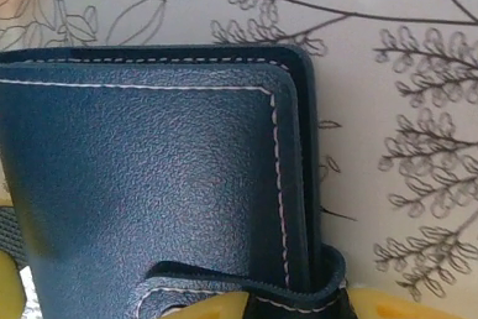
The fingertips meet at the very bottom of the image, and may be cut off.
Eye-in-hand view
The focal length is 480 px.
<question>you're the gripper. is the card holder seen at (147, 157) less than 4 in from your fingertips?
Options: Yes | No</question>
<answer>Yes</answer>
